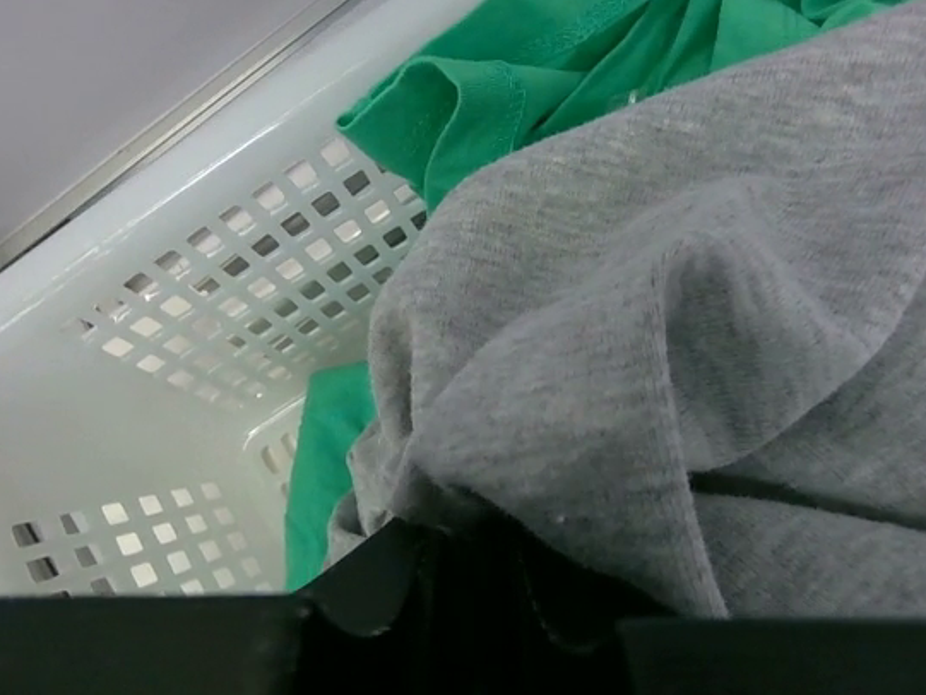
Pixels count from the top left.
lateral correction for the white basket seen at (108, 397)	left
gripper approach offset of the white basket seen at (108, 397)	0.045 metres
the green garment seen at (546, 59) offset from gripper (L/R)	right 0.017 metres
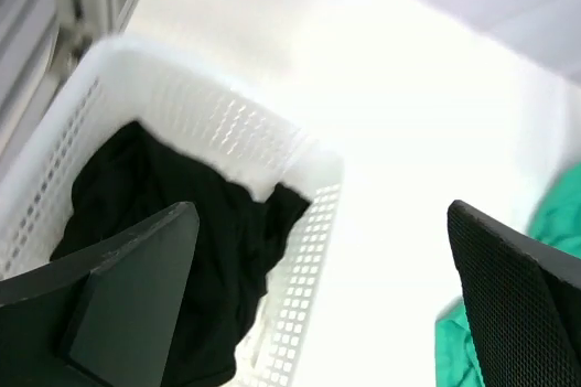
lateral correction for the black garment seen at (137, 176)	left
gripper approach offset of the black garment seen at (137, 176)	0.136 metres
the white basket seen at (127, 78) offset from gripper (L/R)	left 0.176 metres
